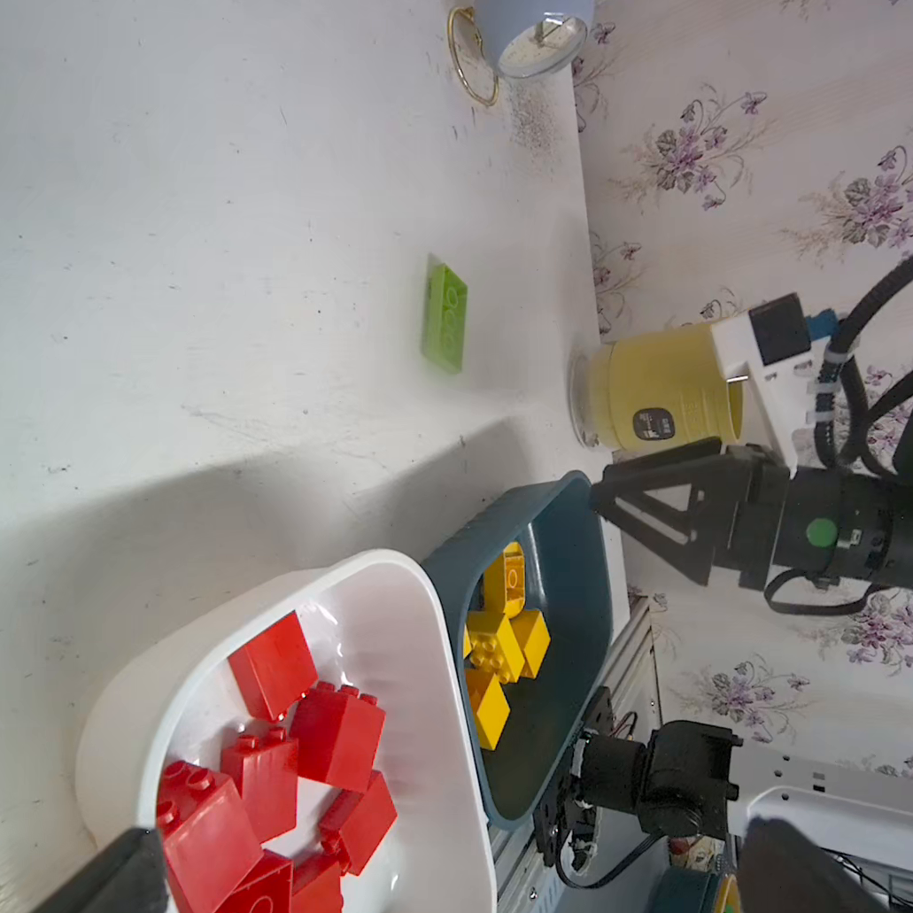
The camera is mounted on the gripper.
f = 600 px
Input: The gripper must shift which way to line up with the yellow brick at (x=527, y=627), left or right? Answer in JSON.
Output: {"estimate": "right"}
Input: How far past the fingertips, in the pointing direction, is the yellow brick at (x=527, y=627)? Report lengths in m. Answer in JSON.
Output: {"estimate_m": 0.321}
